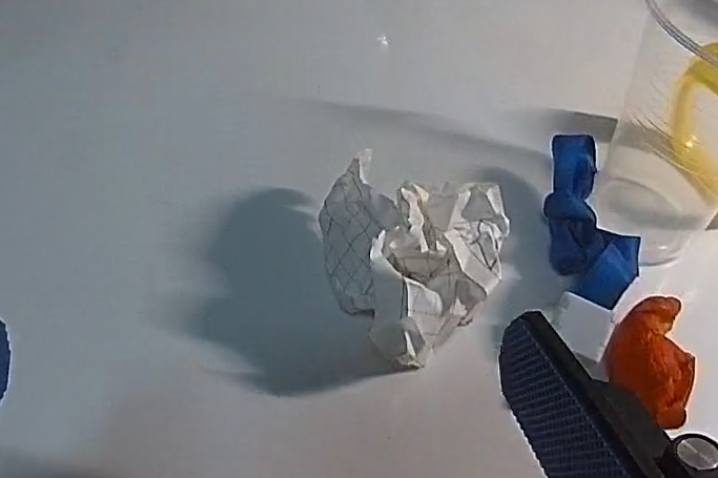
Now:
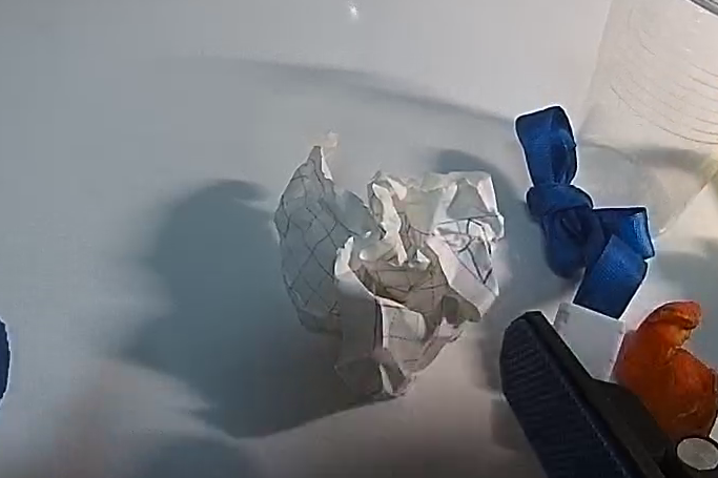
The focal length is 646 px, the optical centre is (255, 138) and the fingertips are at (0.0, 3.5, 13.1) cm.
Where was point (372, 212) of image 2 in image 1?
[401, 211]
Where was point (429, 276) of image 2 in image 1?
[446, 264]
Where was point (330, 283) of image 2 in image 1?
[365, 268]
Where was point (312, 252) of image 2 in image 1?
[350, 245]
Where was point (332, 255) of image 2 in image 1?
[367, 245]
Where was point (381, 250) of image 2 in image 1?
[407, 241]
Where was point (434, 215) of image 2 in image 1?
[451, 215]
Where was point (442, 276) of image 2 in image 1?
[456, 264]
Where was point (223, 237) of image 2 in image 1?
[272, 236]
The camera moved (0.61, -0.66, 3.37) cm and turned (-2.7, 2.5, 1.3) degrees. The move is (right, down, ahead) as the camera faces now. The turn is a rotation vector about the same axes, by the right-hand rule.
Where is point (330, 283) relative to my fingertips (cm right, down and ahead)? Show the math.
Same point in image 1: (365, 268)
Lens distortion: small
With the camera's turn undone = (365, 268) rotated by (2.7, -2.5, -1.3) degrees = (338, 234)
Shift in y = 234 - 283 = -49 px
Pixels from centre = 234 - 138 = 96 px
Depth = (focal length · move down - pixels from centre · move ahead) / shift = (646 · (-0.66) - 96 · 3.37) / (-49) = (-426.36 - 323.52) / (-49) = -749.88 / (-49) = 15.3 cm
Right of the camera = (x - centre x) · depth / focal length = (330 - 255) · 15.3 / 646 = 1.8 cm
Down from the camera = (y - centre y) · depth / focal length = (283 - 138) · 15.3 / 646 = 3.4 cm
From the fingertips = (right, down, depth) - fingertips = (1.8, 3.4, 15.3) - (0.0, 3.5, 13.1) = (1.8, -0.1, 2.2) cm
If I closed now, would that point be between the fingertips? no
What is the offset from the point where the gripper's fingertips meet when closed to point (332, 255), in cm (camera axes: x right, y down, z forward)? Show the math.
Same point in image 1: (367, 245)
Lens distortion: small
With the camera's turn undone = (367, 245) rotated by (2.7, -2.5, -1.3) degrees = (340, 211)
Shift in y = 211 - 255 = -44 px
Pixels from centre = 211 - 138 = 73 px
Depth = (focal length · move down - pixels from centre · move ahead) / shift = (646 · (-0.66) - 73 · 3.37) / (-44) = (-426.36 - 246.01) / (-44) = -672.37 / (-44) = 15.3 cm
Right of the camera = (x - centre x) · depth / focal length = (332 - 255) · 15.3 / 646 = 1.8 cm
Down from the camera = (y - centre y) · depth / focal length = (255 - 138) · 15.3 / 646 = 2.8 cm
From the fingertips = (right, down, depth) - fingertips = (1.8, 2.8, 15.3) - (0.0, 3.5, 13.1) = (1.8, -0.7, 2.2) cm
If I closed now, would that point be between the fingertips? no
